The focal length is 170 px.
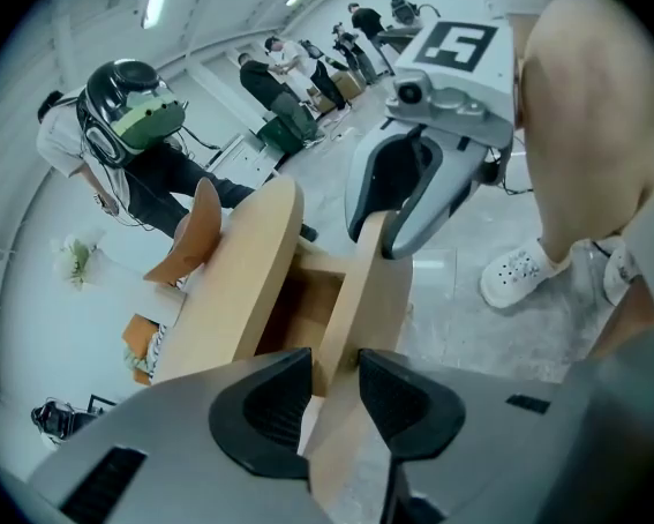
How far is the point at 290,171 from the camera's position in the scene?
2.247 metres

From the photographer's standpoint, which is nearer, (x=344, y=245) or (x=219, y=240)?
(x=219, y=240)

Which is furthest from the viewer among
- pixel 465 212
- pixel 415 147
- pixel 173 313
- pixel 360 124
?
pixel 360 124

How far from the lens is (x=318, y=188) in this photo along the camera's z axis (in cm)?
136.1

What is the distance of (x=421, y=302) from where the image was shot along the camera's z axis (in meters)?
0.452

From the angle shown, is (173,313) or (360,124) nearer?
(173,313)

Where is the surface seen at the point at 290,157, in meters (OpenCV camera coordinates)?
(-0.658, -1.847, 2.801)

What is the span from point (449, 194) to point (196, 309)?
32.2cm

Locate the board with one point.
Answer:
[356,319]

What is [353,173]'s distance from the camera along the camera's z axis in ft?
0.450

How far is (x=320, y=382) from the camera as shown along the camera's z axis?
8.9 centimetres

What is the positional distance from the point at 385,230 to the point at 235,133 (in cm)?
347.7

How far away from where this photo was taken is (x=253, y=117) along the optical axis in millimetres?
2426

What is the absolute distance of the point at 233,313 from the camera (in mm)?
134

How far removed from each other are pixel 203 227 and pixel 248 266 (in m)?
0.186

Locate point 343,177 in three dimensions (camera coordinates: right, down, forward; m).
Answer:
(0.118, -0.639, 1.235)

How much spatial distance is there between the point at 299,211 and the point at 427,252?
1.618ft

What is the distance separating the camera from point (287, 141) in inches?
96.17
